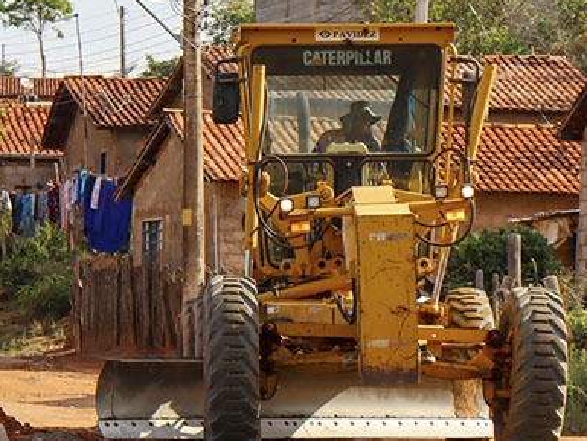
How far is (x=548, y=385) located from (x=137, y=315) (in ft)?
70.9

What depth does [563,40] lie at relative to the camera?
54.4 metres

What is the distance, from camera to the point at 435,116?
14068 mm

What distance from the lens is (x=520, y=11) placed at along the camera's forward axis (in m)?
54.9

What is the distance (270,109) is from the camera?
46.2ft

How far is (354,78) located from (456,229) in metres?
1.46

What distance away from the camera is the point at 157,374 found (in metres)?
14.5

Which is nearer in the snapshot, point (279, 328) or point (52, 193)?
point (279, 328)

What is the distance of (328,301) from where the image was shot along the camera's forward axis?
13.3 metres

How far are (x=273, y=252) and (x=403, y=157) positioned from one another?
1.32 m

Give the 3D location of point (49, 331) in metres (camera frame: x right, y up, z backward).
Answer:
(-5.38, -2.46, -39.18)

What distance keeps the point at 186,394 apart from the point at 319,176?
2144 millimetres

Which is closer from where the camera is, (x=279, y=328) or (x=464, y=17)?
(x=279, y=328)

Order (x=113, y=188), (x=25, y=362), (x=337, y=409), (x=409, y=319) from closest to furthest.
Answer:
(x=409, y=319)
(x=337, y=409)
(x=25, y=362)
(x=113, y=188)

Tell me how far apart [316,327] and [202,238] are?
12.3 meters

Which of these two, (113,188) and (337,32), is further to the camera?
(113,188)

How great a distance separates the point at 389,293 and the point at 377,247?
1.09 feet

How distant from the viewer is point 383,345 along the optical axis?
40.2 feet

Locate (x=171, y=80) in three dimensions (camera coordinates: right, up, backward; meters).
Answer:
(-2.83, 3.26, -41.18)

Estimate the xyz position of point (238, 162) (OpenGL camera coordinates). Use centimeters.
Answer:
(-109, 115, -3524)

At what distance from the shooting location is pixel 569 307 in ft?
77.3

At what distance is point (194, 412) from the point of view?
47.5ft

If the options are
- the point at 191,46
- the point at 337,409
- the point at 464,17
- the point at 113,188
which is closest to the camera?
the point at 337,409
